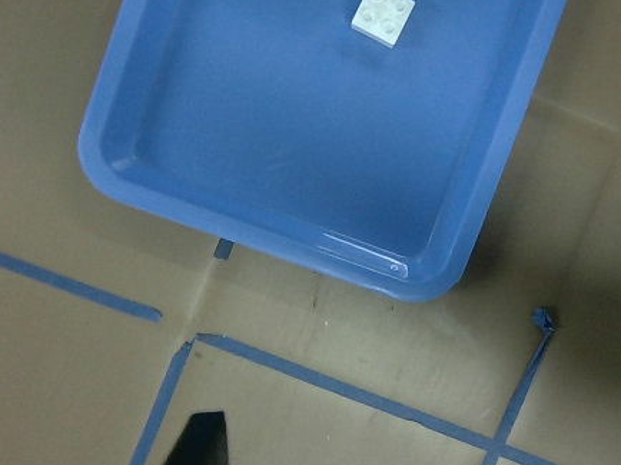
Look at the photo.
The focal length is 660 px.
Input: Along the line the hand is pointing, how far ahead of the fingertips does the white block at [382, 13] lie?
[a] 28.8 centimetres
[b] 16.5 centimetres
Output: [a] 28.8 centimetres
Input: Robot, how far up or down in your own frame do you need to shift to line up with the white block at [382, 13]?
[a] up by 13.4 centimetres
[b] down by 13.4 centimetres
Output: [a] up by 13.4 centimetres
